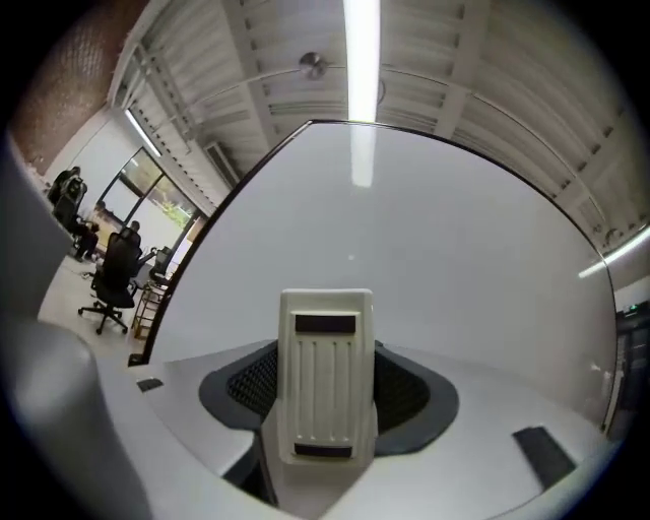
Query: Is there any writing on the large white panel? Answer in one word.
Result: No
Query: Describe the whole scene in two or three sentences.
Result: A fisheye view shows a pale, ribbed rectangular object with two dark strips standing in front of a dark grey and black piece on a white surface. A large glossy white panel with a dark edge rises behind it. To the left is an office area with black swivel chairs and windows, under a white ceiling with beams and strip lights.
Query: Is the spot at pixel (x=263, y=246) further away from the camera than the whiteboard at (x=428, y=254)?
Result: yes
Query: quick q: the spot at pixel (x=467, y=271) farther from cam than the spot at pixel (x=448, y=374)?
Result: yes
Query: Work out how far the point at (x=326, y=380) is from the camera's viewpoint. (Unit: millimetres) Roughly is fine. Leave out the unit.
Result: 71
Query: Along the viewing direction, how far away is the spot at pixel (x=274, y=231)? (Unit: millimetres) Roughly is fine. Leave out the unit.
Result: 160
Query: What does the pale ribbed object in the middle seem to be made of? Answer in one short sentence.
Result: It seems to be made of plastic.
